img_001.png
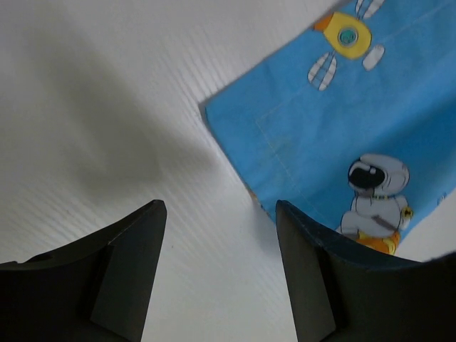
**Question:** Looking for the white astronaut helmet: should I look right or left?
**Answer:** right

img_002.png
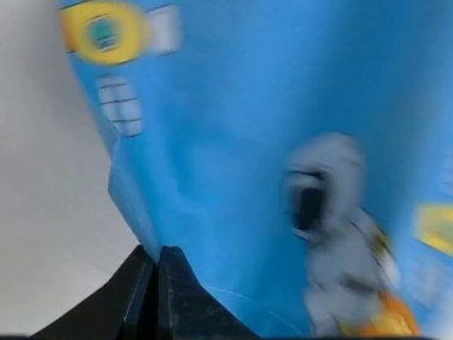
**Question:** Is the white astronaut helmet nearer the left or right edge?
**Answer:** right

